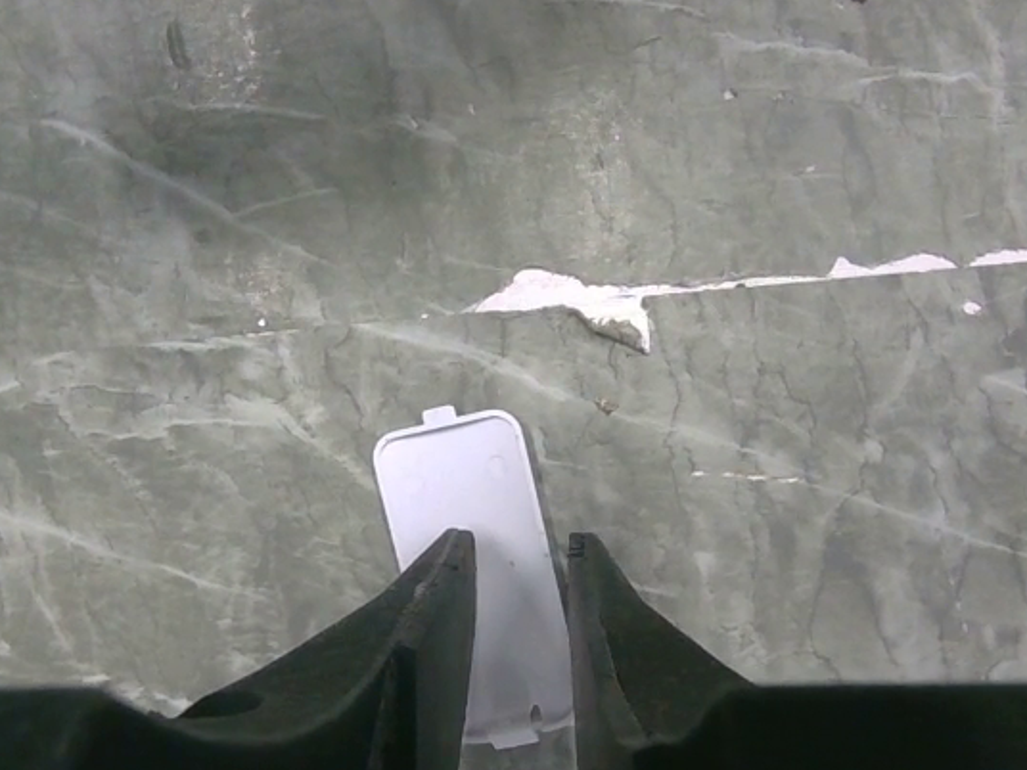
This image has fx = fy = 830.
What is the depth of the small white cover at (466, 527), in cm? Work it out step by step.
True size ≈ 6.5 cm
Edge pixels: (438, 409), (519, 744)
Apparent size = √((519 - 438)² + (744 - 409)²) = 345 px
Depth = focal length · true size / apparent size = 830 · 6.5 / 345 = 15.6 cm
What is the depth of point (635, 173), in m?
0.148
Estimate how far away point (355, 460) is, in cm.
15.3
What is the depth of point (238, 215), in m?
0.148
